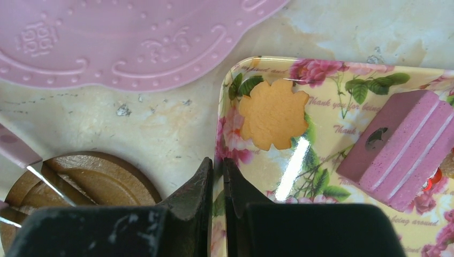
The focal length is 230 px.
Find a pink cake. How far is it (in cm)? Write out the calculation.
Pixel: (401, 149)
Edge pixels: (368, 194), (438, 98)
Apparent span = √((438 − 368)² + (194 − 98)²) = 119 px
Actual span ≈ 6.6 cm
Distance from the camera = focal length × actual span / apparent span = 230 × 6.6 / 119 = 12.8 cm
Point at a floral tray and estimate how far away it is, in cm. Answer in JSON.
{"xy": [346, 103], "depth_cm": 15.5}
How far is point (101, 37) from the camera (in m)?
0.144
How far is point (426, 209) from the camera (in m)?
0.164
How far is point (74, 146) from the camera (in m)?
0.158
